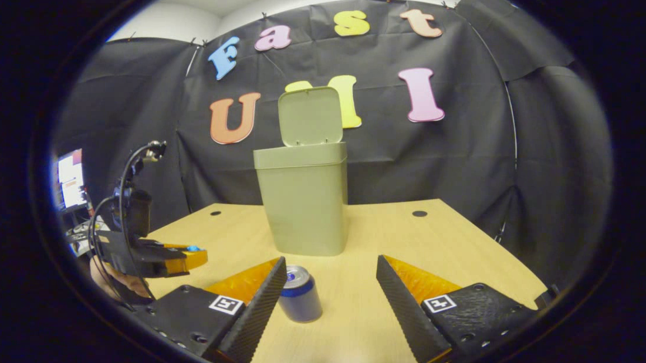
### Nearer to camera: point (228, 180), or point (409, 73)?
point (409, 73)

### How much distance separates the camera from point (317, 122)?
~53.0 centimetres

### What's the distance between point (228, 180) and point (482, 206)?
~128.7 centimetres

### I want to know how far point (420, 151) is from the camera.
~70.9 centimetres

### From the camera, how far is point (422, 129)?
~67.8 centimetres

### Is point (223, 213) more than 46 centimetres from where the picture was taken? Yes or no?
yes

### Find the real distance, not the image one, between point (317, 122) and point (420, 151).
~46.5 centimetres

### How far are point (422, 129) and point (409, 73) from each other?
~30.6 centimetres

